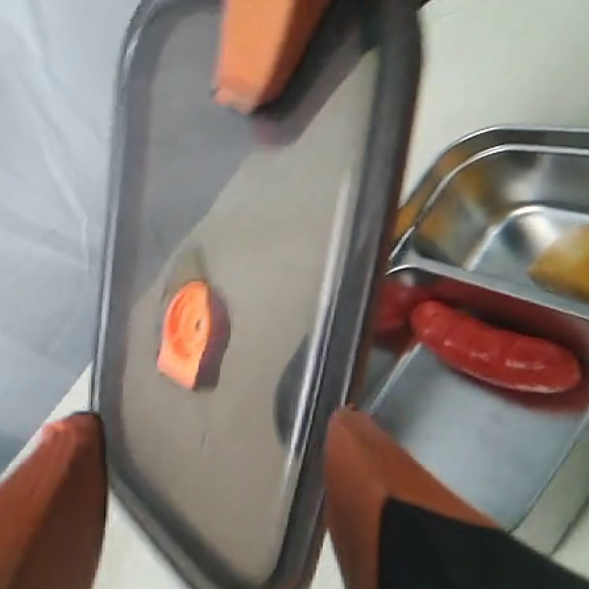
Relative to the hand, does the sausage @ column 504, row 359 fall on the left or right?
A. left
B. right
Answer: B. right
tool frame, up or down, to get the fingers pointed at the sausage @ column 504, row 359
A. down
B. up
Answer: A. down
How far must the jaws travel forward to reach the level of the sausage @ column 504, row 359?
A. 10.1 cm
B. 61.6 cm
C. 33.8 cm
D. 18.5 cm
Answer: D. 18.5 cm
